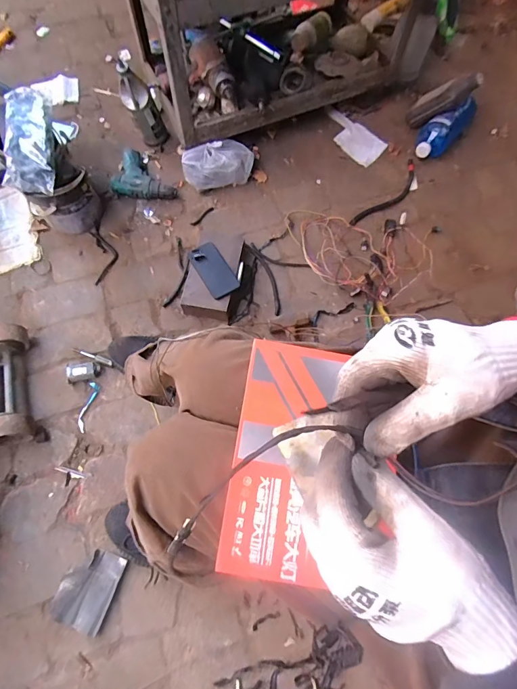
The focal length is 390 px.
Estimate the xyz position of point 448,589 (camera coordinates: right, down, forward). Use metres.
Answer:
(0.104, 0.135, 0.215)

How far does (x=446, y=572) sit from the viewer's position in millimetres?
219

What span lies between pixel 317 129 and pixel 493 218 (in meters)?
0.58

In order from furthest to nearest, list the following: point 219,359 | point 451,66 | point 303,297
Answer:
1. point 451,66
2. point 303,297
3. point 219,359

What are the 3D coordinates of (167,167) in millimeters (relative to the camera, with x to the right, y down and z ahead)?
(-259, -503, 1114)

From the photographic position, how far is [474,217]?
1.13m

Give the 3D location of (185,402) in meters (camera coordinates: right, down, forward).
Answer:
(-0.089, 0.071, 0.480)

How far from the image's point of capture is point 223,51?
3.214ft

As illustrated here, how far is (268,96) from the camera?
1.04 meters

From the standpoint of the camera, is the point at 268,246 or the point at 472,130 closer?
the point at 268,246

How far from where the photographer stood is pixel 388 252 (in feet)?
3.49

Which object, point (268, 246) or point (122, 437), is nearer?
point (122, 437)

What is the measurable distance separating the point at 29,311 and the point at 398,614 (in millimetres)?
1003

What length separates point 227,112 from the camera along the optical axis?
102.5cm

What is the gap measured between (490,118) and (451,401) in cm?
135.6

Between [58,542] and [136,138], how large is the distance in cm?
105.8

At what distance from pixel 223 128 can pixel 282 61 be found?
25.1 centimetres

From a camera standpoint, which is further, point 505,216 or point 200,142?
point 505,216

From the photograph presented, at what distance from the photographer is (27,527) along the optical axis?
2.640ft

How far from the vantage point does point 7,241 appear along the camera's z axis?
1.02m

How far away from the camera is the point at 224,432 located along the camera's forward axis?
1.409ft

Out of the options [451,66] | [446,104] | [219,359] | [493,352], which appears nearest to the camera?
[493,352]

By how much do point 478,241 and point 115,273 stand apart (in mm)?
996
